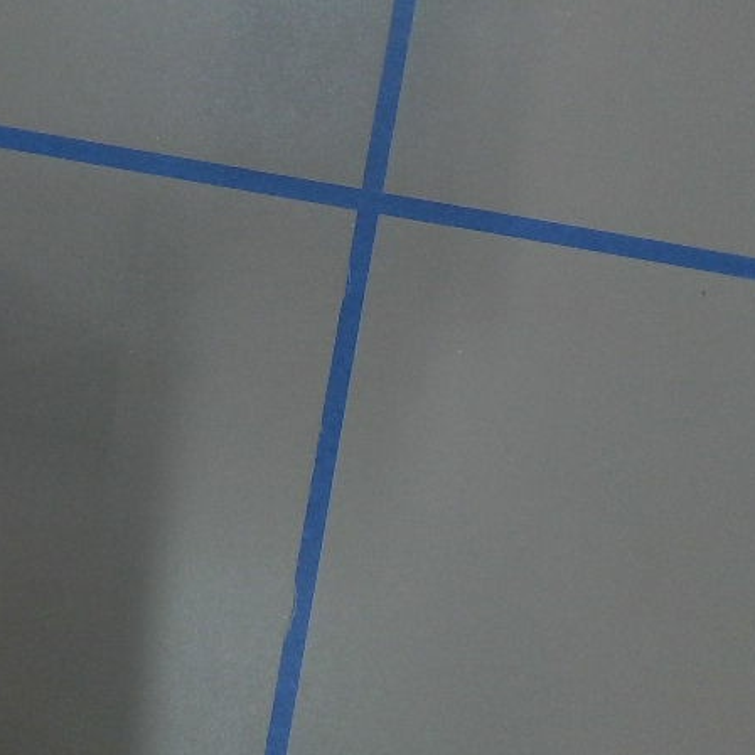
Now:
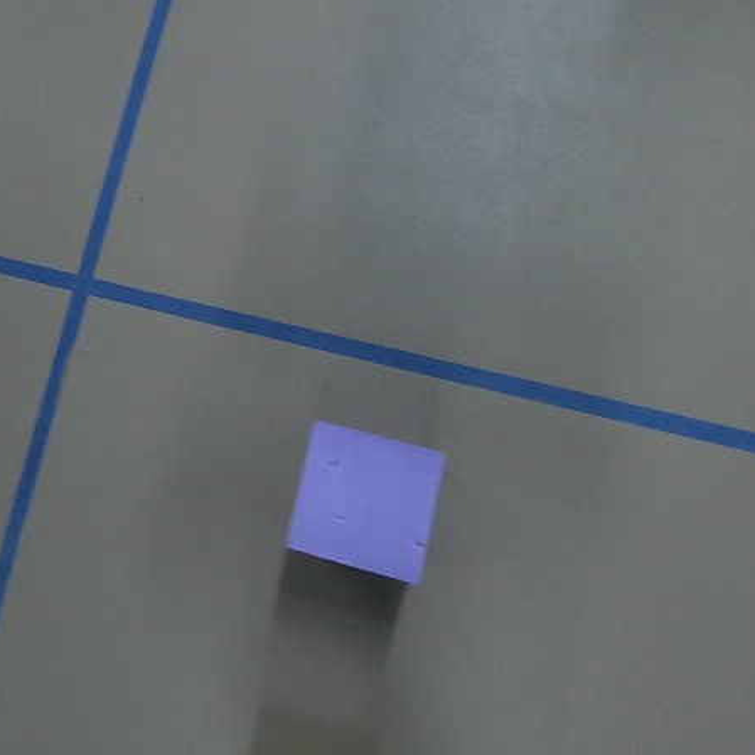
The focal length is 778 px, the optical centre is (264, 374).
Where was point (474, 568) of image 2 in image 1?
[3, 351]
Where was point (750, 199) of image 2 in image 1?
out of view
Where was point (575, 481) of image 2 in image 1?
[109, 247]
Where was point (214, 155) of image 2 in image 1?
out of view
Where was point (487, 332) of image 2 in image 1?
[8, 86]
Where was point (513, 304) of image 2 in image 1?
[36, 51]
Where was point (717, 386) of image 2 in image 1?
[254, 135]
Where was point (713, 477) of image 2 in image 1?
[251, 233]
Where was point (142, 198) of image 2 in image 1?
out of view
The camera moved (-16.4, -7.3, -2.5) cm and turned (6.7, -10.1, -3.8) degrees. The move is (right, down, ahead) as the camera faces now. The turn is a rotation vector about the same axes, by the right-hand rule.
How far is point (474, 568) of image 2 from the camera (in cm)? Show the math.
Match in image 1: (3, 351)
Lens distortion: small
Corrected for the turn = (3, 351) rotated by (-6.7, 10.1, 3.8) degrees = (147, 429)
Shift in x = 147 - 474 = -327 px
Pixels from centre = 147 - 264 = -117 px
Depth = (focal length * move right - pixels from centre * move ahead) / shift = (778 * (-16.4) - (-117) * (-2.5)) / (-327) = (-12759.2 - 292.5) / (-327) = -13051.7 / (-327) = 39.9 cm
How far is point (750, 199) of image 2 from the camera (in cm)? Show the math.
Match in image 1: out of view, so can't triangulate
Depth by eye ~ 40.7 cm
